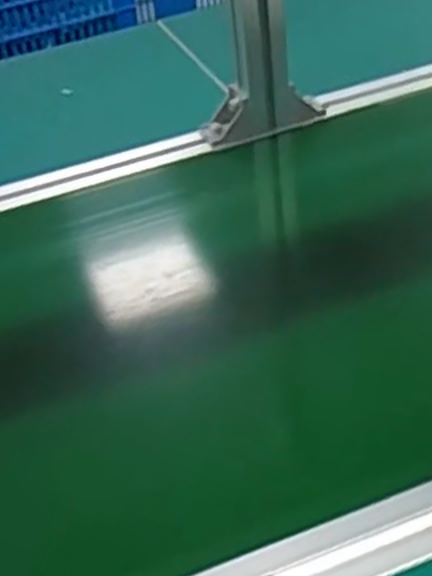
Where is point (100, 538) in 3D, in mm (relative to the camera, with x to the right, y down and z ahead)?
(-128, 277, 904)

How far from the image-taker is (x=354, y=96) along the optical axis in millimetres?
776

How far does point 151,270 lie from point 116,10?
3.017ft

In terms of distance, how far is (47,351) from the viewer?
2.713 feet

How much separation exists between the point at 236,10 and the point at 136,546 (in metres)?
0.576

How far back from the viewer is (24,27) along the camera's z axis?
152.1 cm

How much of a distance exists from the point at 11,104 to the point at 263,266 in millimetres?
416

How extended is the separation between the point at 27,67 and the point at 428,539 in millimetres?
809

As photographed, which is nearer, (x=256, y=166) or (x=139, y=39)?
(x=256, y=166)

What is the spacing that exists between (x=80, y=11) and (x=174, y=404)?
924 mm

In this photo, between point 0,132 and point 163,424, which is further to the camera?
point 0,132

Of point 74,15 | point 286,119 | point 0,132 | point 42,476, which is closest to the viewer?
point 286,119

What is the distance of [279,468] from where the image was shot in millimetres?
953

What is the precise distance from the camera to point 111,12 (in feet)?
5.214

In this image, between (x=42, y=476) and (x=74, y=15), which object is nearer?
(x=42, y=476)

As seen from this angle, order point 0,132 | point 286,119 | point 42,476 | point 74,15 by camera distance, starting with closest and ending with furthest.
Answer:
point 286,119 < point 42,476 < point 0,132 < point 74,15

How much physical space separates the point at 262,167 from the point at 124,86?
40.4 centimetres

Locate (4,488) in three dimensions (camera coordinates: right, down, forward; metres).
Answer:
(-0.219, 0.208, 0.847)

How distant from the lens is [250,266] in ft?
2.819

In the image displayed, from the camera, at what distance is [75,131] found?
1.110 meters

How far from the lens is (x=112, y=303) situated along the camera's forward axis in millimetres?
831

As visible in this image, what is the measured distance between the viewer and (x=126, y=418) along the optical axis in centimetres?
89.5

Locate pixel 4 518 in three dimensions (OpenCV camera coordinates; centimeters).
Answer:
(-22.1, 24.1, 85.4)
